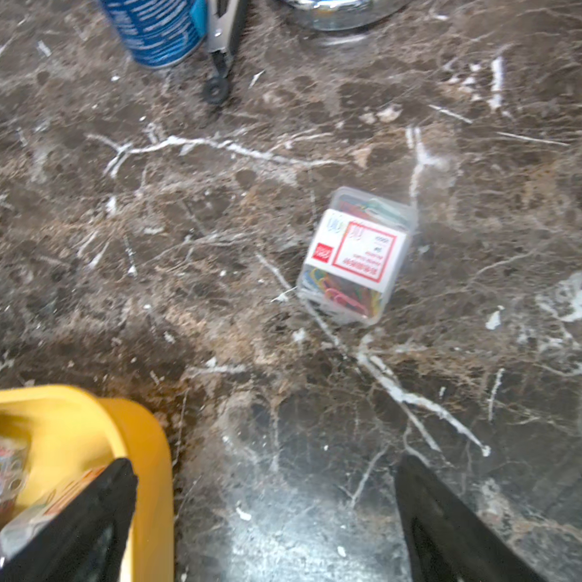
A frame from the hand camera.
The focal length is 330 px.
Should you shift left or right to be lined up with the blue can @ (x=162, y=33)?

Left

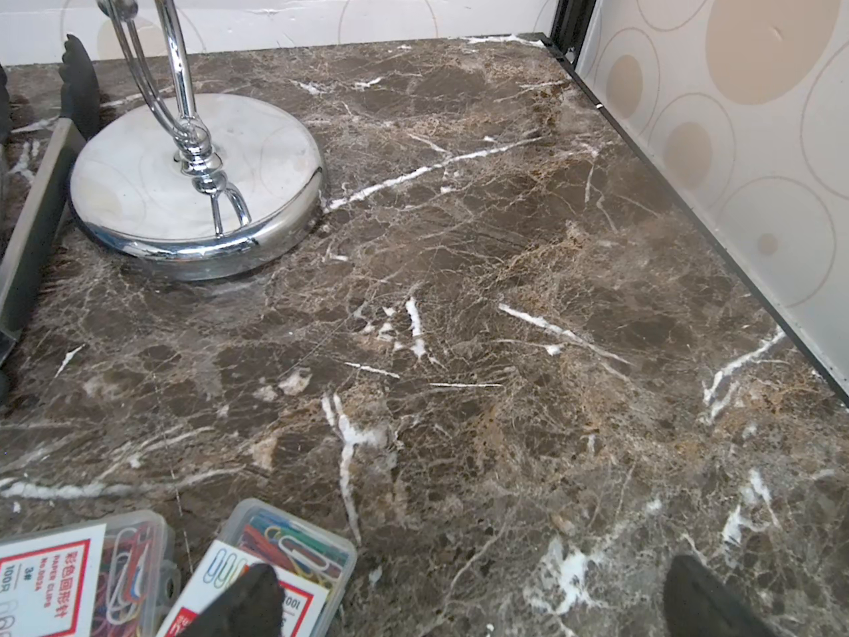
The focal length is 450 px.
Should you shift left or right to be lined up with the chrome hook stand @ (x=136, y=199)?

Left

